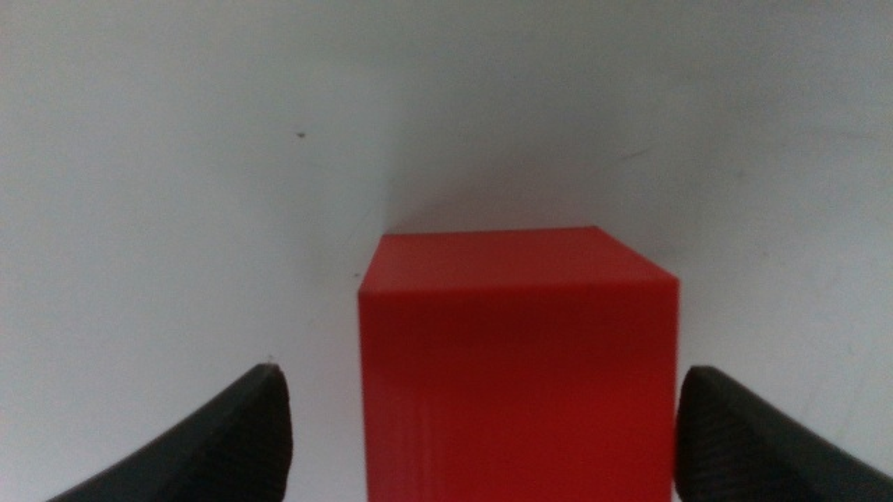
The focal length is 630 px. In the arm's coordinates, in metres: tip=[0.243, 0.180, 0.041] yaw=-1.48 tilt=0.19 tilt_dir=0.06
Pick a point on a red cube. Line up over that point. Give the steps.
Red cube: at (519, 366)
Spot straight below the gripper: (481, 418)
Offset right in the image ≈ 0.005 m
Offset up in the image ≈ 0.016 m
Image right, in the arm's axes = (cos(yaw), sin(yaw)) = (cos(-1.48), sin(-1.48)) = (0.091, -0.996)
Image up, in the arm's axes = (-sin(yaw), cos(yaw)) = (0.996, 0.091)
Move = offset right × image right + offset up × image up = 0.005 × (0.091, -0.996) + 0.016 × (0.996, 0.091) = (0.016, -0.004) m
Target = tip + move = (0.243, 0.180) + (0.016, -0.004) = (0.259, 0.176) m
Distance to move = √(0.016² + (-0.004)²) = 0.016 m
Already lined up (within 0.02 m)? 0.016 < 0.02, so yes
